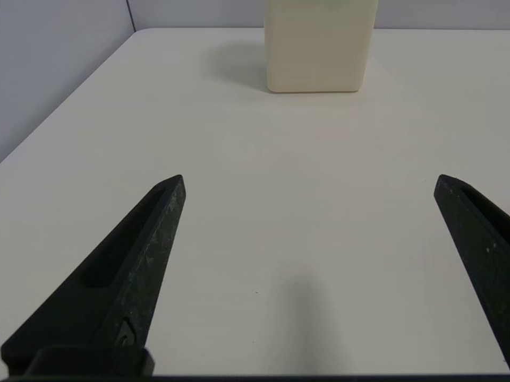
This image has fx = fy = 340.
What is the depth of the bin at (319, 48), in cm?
35.7
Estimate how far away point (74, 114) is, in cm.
36.4
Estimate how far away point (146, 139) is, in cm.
32.9
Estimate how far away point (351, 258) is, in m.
0.225
